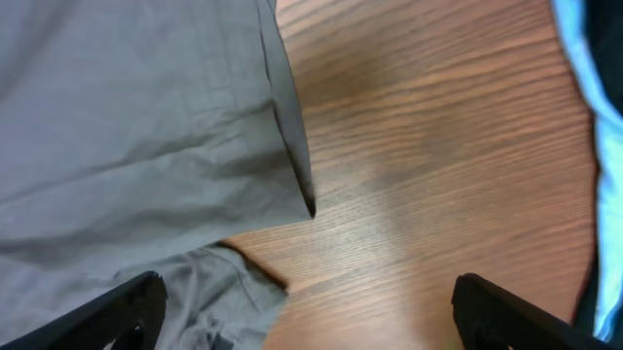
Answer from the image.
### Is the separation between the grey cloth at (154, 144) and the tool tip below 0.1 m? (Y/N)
N

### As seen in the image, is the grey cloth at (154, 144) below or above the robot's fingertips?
above

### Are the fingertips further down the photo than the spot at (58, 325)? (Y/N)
N

